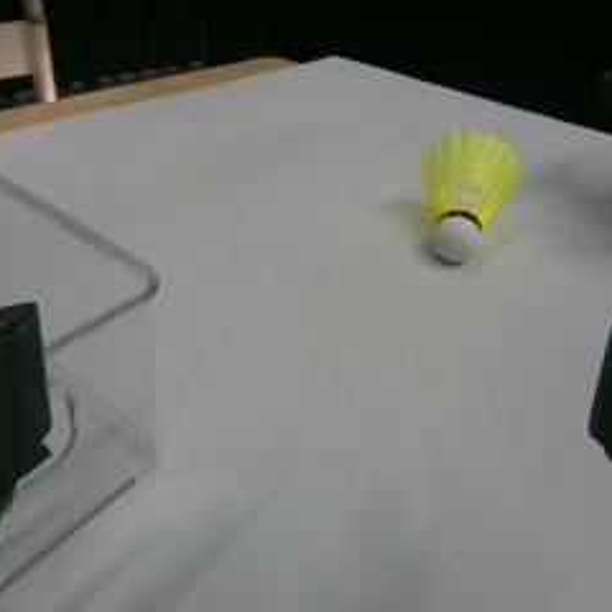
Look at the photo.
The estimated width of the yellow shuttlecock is 0.054 m.
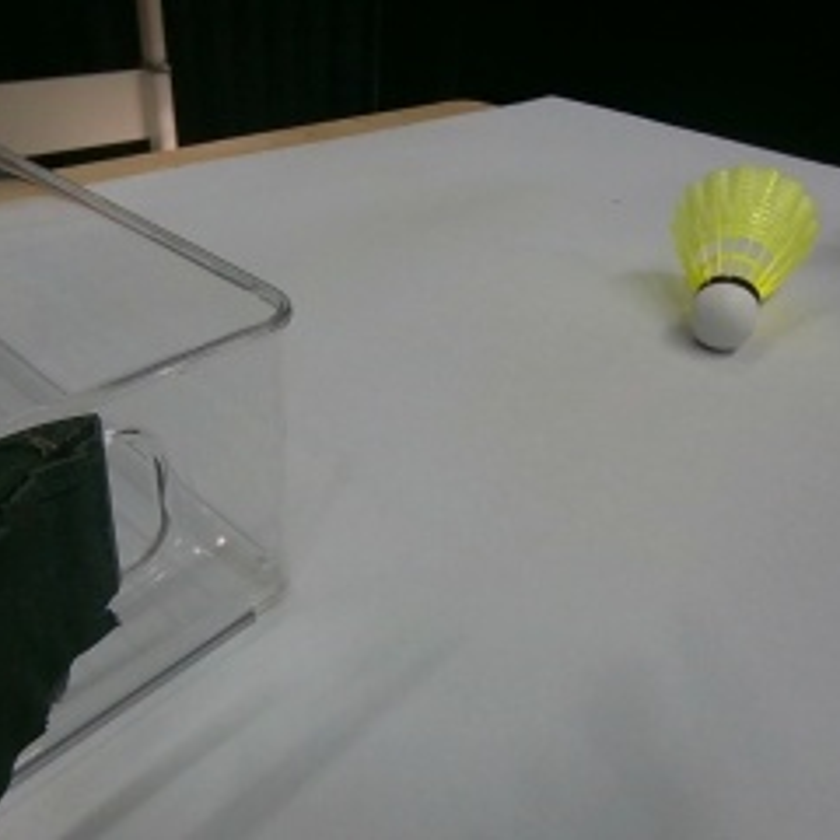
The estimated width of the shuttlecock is 0.056 m.
